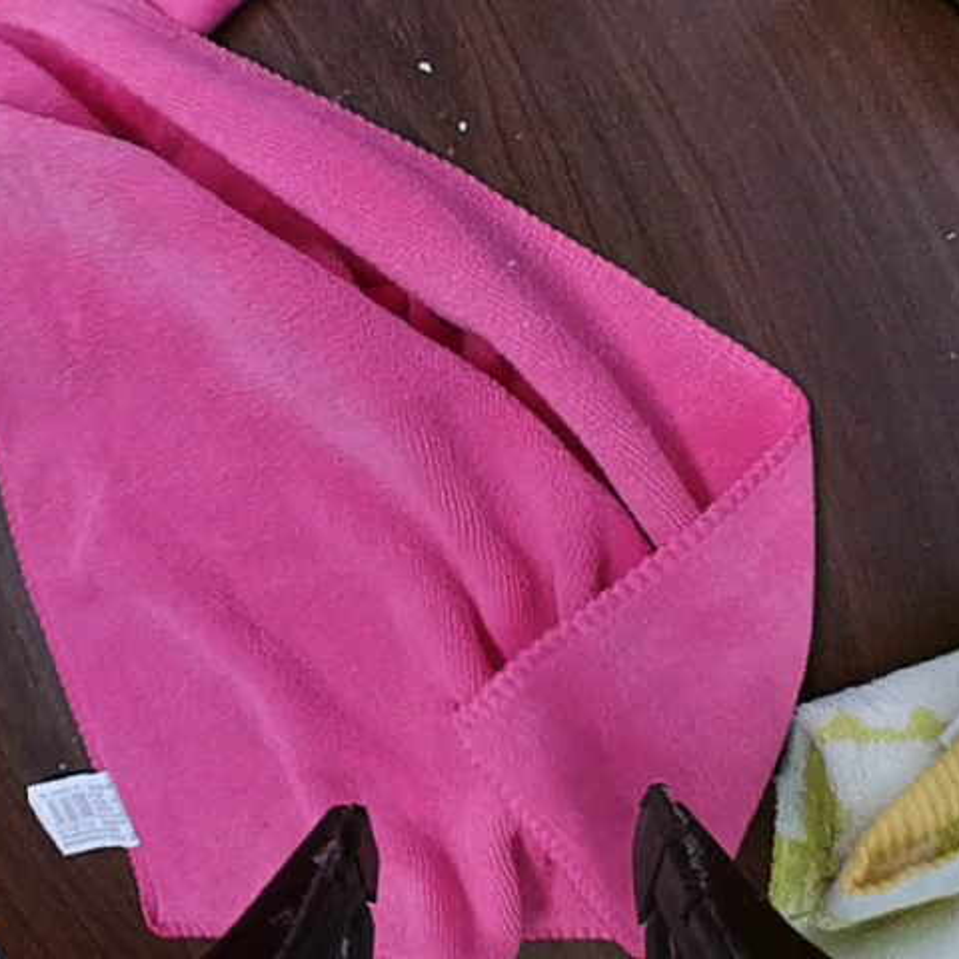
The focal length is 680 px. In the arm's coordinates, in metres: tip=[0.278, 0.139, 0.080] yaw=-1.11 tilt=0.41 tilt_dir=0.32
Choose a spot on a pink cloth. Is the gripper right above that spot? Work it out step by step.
Pink cloth: pixel (410, 520)
Where the gripper would land: (492, 714)
Gap right in the picture ≈ -0.018 m
Gap up in the picture ≈ 0.043 m
Picture right, in the arm's axes = (cos(yaw), sin(yaw)) = (cos(-1.11), sin(-1.11)) = (0.445, -0.896)
Picture up, in the arm's axes = (-sin(yaw), cos(yaw)) = (0.896, 0.445)
Move = gap right × picture right + gap up × picture up = -0.018 × (0.445, -0.896) + 0.043 × (0.896, 0.445) = (0.031, 0.035) m
New position = tip + move = (0.278, 0.139) + (0.031, 0.035) = (0.309, 0.174) m
Length of the move = √(0.031² + 0.035²) = 0.047 m
Lined up (within 0.02 m)? 0.047 ≥ 0.02, so no
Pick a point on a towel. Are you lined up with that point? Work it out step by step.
Towel: pixel (952, 790)
Where the gripper would land: (492, 714)
Gap right in the picture ≈ 0.111 m
Gap up in the picture ≈ -0.025 m
Picture right, in the arm's axes = (cos(yaw), sin(yaw)) = (cos(-1.11), sin(-1.11)) = (0.445, -0.896)
Picture up, in the arm's axes = (-sin(yaw), cos(yaw)) = (0.896, 0.445)
Move = gap right × picture right + gap up × picture up = 0.111 × (0.445, -0.896) + (-0.025) × (0.896, 0.445) = (0.027, -0.111) m
New position = tip + move = (0.278, 0.139) + (0.027, -0.111) = (0.305, 0.028) m
Length of the move = √(0.027² + (-0.111)²) = 0.114 m
Lined up (within 0.02 m)? 0.114 ≥ 0.02, so no
